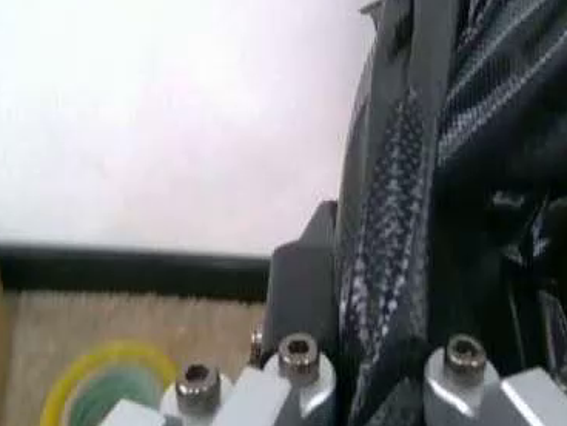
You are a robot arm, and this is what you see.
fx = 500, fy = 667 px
### How long would a straight line from the surface at 550,281 to the surface at 523,5 be? In inches, please.
~2.6 inches

### From the camera's point of view, which is nearer: the surface at 469,153 or the surface at 316,377?
the surface at 316,377

### Check whether the surface at 5,309 lies at a greater depth than the surface at 550,281.
yes

### Estimate how far from the lens the surface at 523,5 is. In inches, please.
~5.2 inches

### depth of the surface at 419,351
In inches, please.
~3.7 inches

### What distance separates the surface at 560,192 from the camera? In inches, please.
~5.9 inches

### What is the distance between the surface at 316,377 and the surface at 469,153, measured point to point? In inches, please.
~2.8 inches

